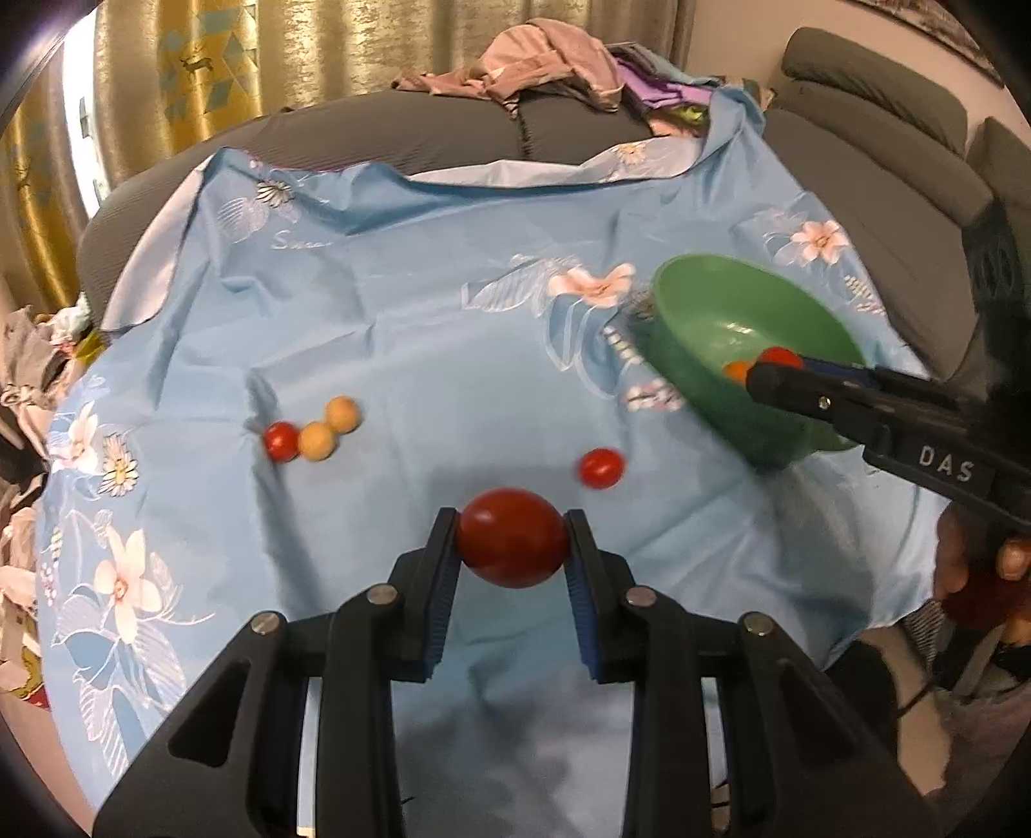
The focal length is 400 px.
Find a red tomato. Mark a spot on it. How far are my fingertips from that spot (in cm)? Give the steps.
Where the fingertips would meet: pixel (516, 524), depth: about 13.1 cm
Red tomato: pixel (510, 536), depth: about 10.2 cm
Ahead = object depth - fingertip depth = 10.2 - 13.1 = -2.9 cm
Right of the fingertips: about -0.2 cm
Down from the fingertips: about -0.4 cm
Distance = sqrt(ahead^2 + right^2 + down^2) = sqrt((-2.9)^2 + (-0.2)^2 + (-0.4)^2) = 2.9 cm
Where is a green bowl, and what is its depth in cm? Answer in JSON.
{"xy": [721, 309], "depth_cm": 34.5}
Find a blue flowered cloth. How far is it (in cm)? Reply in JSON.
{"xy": [474, 318], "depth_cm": 33.5}
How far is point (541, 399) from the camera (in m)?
0.297
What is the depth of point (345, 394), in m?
0.290
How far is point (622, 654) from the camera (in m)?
0.066
